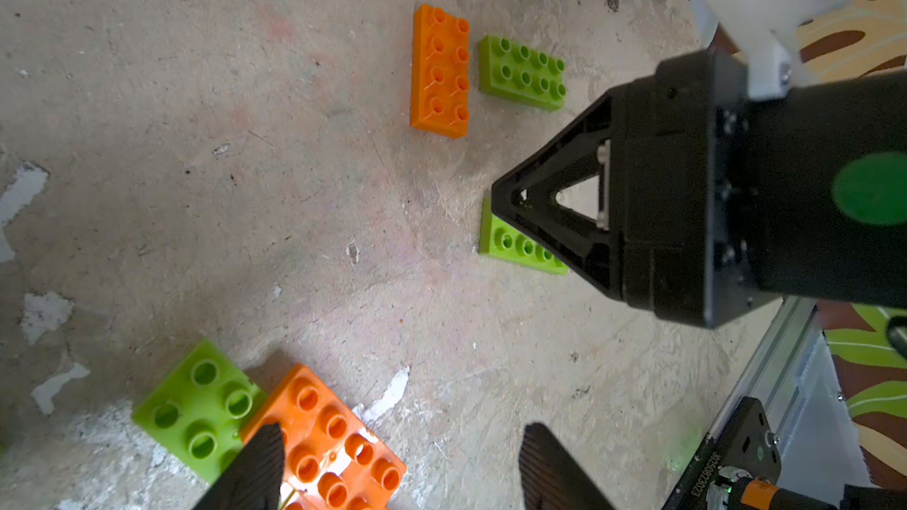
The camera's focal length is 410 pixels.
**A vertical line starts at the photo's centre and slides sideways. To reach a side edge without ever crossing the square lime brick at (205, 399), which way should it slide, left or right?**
right

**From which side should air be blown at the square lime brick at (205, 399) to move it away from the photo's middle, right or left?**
right

